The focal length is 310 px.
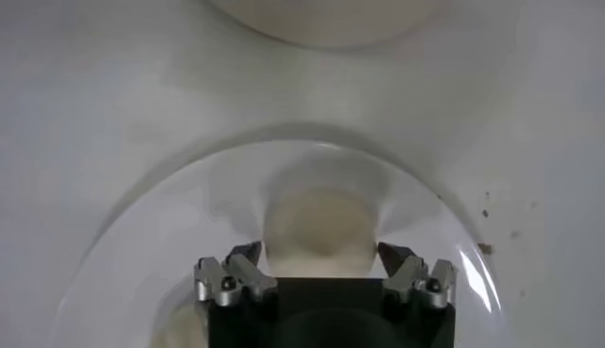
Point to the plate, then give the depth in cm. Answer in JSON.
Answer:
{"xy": [142, 217], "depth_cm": 21.6}

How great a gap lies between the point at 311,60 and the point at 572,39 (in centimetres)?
26.3

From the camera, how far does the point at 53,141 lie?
0.770ft

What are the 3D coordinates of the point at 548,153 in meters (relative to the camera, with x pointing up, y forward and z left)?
(0.020, 0.281, -0.223)

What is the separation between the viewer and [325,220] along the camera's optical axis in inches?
9.27

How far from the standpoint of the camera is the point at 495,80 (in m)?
0.286

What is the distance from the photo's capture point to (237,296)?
14.5 centimetres

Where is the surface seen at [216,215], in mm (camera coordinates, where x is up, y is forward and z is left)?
(-30, 232, 67)

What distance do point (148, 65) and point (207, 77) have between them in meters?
0.048

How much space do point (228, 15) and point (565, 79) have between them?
322mm

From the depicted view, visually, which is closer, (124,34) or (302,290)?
(302,290)

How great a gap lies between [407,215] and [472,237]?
60 millimetres

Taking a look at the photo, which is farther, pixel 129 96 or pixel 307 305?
pixel 129 96

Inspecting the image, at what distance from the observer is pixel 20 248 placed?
0.221m

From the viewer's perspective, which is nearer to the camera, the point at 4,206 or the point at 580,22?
the point at 4,206

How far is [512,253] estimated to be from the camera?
263 millimetres

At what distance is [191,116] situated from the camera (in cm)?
25.0

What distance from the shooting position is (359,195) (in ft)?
0.807
